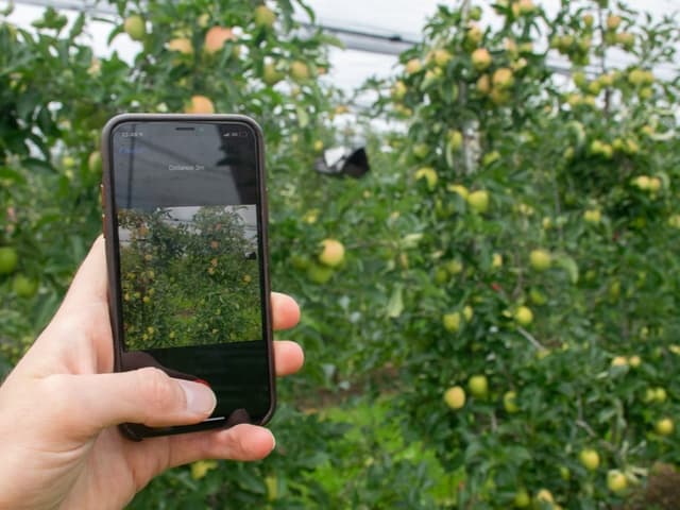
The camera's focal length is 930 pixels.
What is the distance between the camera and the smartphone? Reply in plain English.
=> It's about 0.442 m away.
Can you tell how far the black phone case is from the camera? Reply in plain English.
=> About 0.424 m from the camera.
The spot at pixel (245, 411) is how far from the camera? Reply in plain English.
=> Roughly 0.437 m.
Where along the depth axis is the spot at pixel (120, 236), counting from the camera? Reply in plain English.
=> Roughly 0.428 m.
